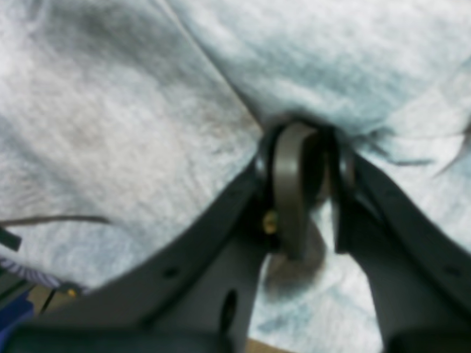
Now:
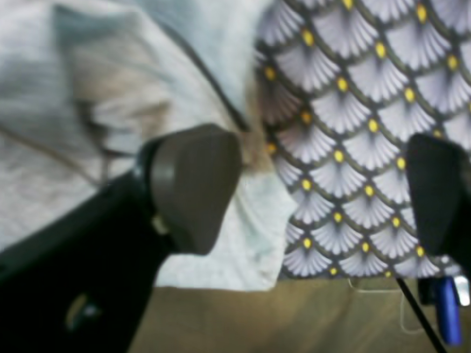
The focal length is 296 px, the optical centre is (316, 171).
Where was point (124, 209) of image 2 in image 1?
on the gripper
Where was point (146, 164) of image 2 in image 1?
on the gripper
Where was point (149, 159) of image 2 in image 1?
on the gripper
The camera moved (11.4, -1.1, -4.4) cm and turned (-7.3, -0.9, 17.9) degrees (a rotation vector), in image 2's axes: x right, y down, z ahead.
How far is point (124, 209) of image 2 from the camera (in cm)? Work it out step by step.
Same point in image 1: it moves with the camera, so can't triangulate
Depth by eye ~ 6.3 cm
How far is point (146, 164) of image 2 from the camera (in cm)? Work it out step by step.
Same point in image 1: it moves with the camera, so can't triangulate
Depth by eye ~ 6.5 cm
